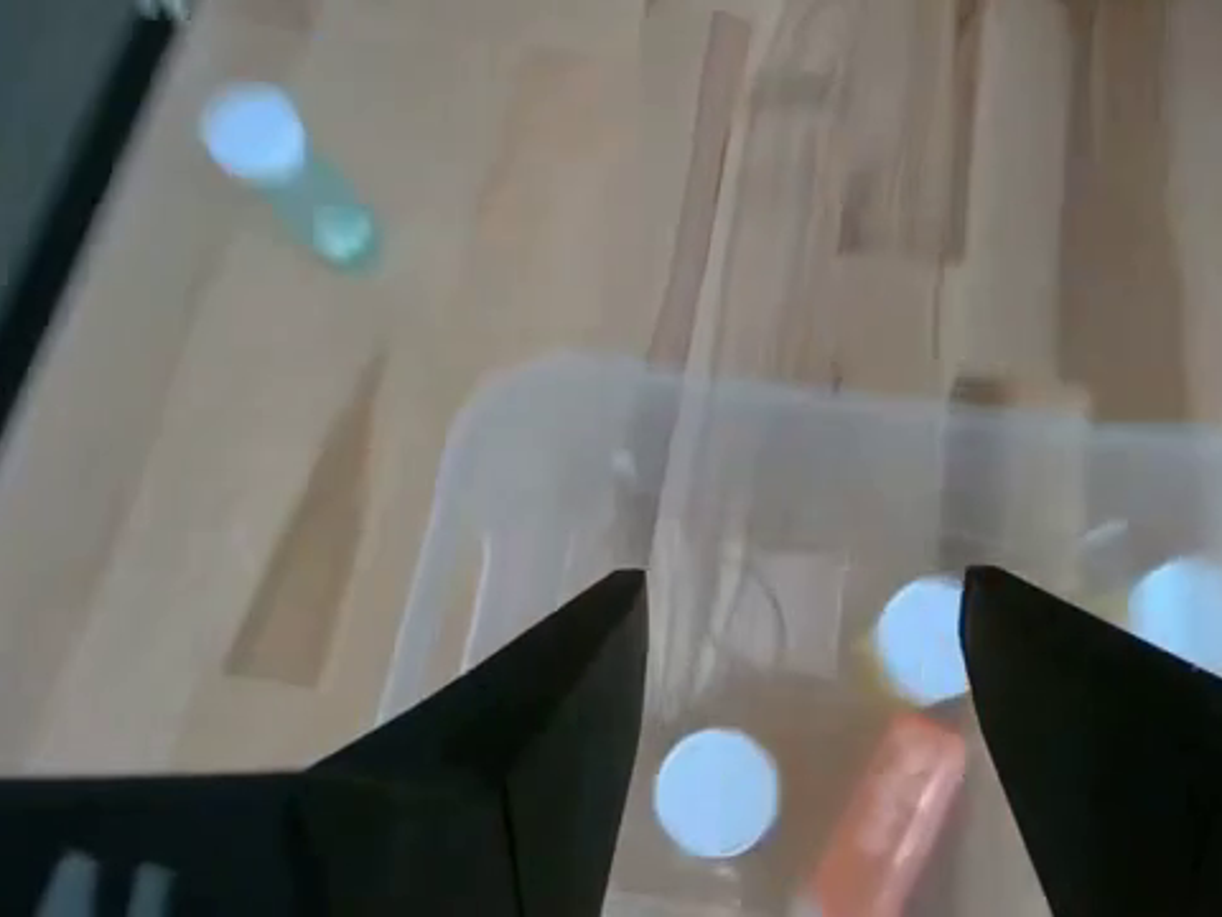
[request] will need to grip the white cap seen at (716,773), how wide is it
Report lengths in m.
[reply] Roughly 0.026 m.
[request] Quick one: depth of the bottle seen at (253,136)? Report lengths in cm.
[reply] Roughly 23.5 cm.
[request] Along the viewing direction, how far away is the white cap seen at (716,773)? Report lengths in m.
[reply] Roughly 0.177 m.
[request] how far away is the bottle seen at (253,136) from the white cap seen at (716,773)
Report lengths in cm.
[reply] Roughly 21.7 cm.
